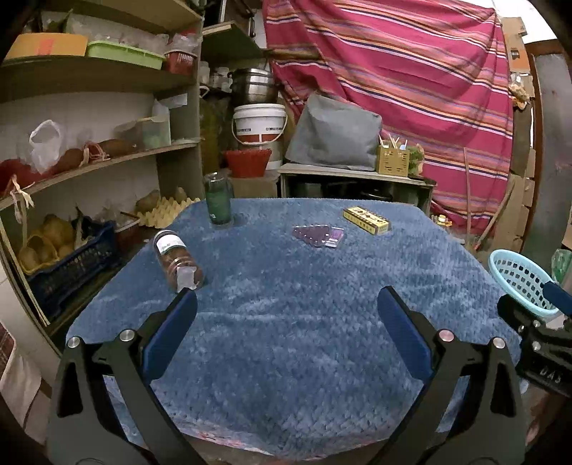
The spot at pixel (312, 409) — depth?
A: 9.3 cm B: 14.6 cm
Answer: B
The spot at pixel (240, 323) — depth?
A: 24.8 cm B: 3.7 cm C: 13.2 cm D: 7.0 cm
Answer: A
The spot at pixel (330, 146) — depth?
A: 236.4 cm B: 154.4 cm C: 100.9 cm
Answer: C
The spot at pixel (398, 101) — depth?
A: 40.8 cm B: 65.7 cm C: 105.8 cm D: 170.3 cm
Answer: C
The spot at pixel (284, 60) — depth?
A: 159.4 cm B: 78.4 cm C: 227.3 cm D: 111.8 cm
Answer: D
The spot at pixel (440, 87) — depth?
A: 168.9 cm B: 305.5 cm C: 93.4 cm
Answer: C
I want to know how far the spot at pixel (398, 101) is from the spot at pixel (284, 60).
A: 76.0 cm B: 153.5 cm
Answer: A
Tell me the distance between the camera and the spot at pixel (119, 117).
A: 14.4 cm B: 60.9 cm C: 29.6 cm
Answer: B
